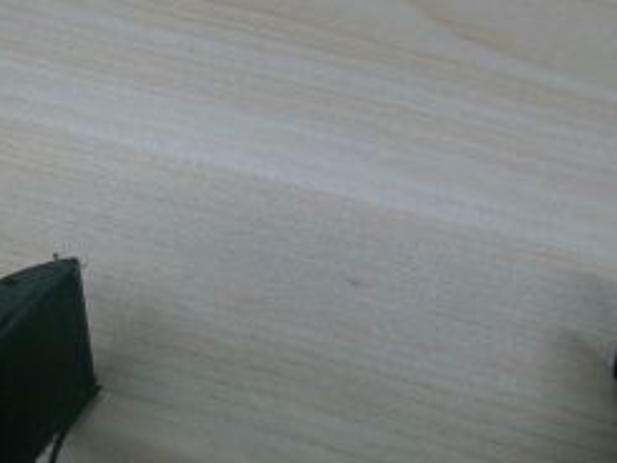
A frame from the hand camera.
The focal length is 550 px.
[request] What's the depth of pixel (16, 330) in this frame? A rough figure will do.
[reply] 65 mm
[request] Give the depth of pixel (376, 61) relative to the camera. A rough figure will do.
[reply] 132 mm
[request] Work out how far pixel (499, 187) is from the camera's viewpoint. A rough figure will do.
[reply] 116 mm
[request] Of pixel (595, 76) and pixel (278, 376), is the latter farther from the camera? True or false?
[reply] false
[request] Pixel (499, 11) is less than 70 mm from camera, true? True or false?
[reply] false
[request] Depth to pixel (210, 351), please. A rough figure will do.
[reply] 99 mm
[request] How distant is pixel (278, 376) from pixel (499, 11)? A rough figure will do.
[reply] 108 mm
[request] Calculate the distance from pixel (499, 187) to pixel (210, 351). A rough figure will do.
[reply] 68 mm
